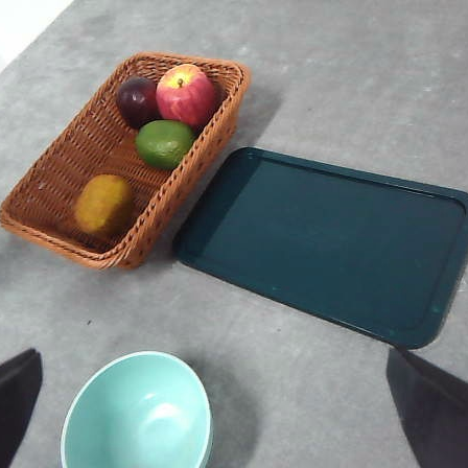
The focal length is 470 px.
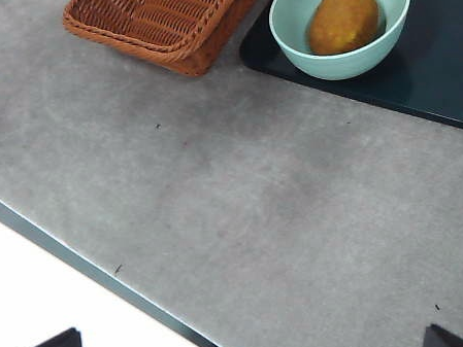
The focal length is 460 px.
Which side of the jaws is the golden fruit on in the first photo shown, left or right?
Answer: left
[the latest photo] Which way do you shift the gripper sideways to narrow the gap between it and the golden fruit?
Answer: right
